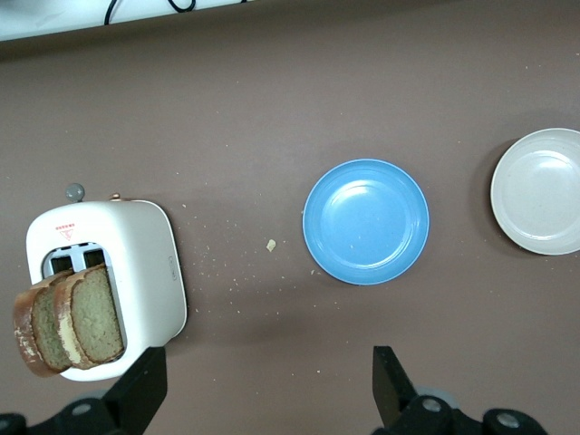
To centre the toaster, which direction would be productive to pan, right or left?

Left.

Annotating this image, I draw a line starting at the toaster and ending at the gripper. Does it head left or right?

Right.

